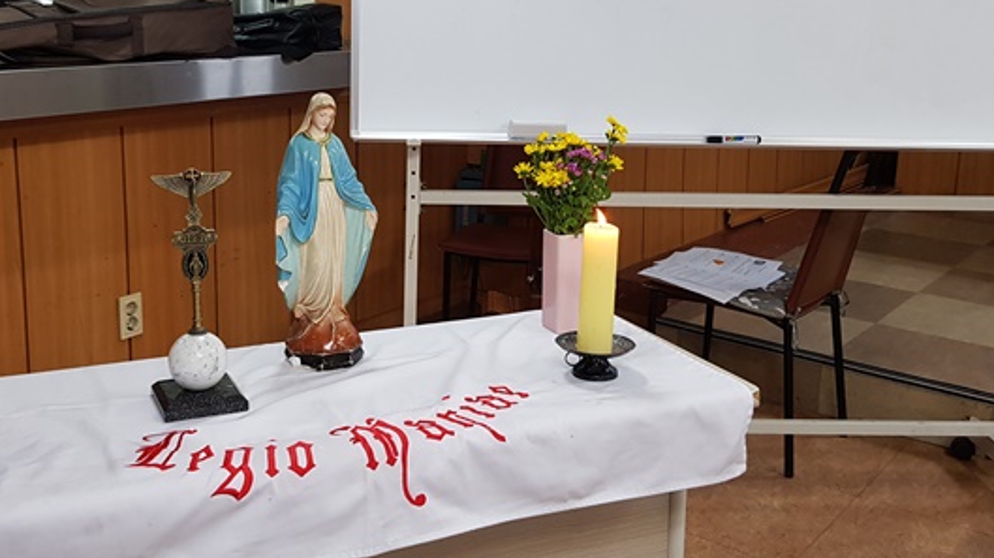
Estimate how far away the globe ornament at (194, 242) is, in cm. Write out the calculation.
Endpoints: (182, 171), (201, 418)
Physical size ≈ 33.5 cm
Size in the image = sqrt((201 - 182)^2 + (418 - 171)^2) = 248 px
Focal length ≈ 1060 px
Depth = focal length * physical size / size in the image = 1060 * 33.5 / 248 = 143.2 cm
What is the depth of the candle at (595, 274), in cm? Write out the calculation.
Endpoints: (599, 209), (591, 354)
Physical size ≈ 21.2 cm
Size in the image = sqrt((599 - 591)^2 + (354 - 209)^2) = 145 px
Depth = focal length * physical size / size in the image = 1060 * 21.2 / 145 = 155.0 cm
